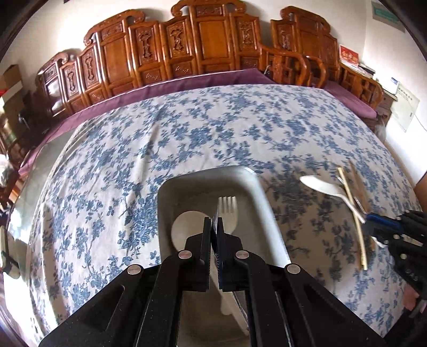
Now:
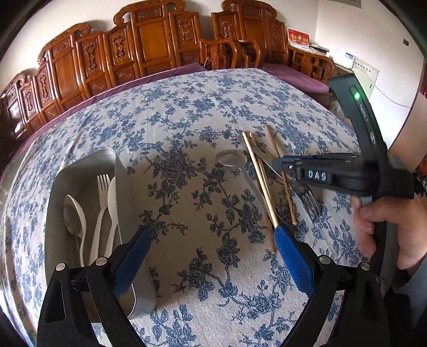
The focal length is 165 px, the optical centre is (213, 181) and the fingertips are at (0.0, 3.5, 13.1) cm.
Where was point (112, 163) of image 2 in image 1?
[245, 183]
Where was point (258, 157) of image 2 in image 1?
[352, 195]
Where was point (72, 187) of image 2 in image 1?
[173, 197]
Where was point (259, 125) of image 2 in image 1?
[345, 160]
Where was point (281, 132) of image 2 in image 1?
[360, 169]
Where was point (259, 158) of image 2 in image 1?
[353, 196]
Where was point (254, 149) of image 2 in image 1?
[349, 187]
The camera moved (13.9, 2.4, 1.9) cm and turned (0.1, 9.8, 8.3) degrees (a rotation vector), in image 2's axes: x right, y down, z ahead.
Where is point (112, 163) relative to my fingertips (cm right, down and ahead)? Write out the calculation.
In image 1: (245, 183)
Lens distortion: too large to triangulate
Estimated depth ≈ 19.7 cm
Right of the camera ≈ -14.0 cm
Down from the camera ≈ -2.6 cm
Offset = (right, down, depth) − fingertips = (-14.0, -2.6, 19.7) − (0.0, 3.5, 13.1) = (-14.0, -6.1, 6.6) cm
Between the fingers? no
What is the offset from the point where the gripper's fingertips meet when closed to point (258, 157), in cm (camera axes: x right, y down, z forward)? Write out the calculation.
In image 1: (352, 195)
Lens distortion: too large to triangulate
Estimated depth ≈ 23.3 cm
Right of the camera ≈ 6.6 cm
Down from the camera ≈ -3.6 cm
Offset = (right, down, depth) − fingertips = (6.6, -3.6, 23.3) − (0.0, 3.5, 13.1) = (6.6, -7.1, 10.2) cm
Between the fingers? no
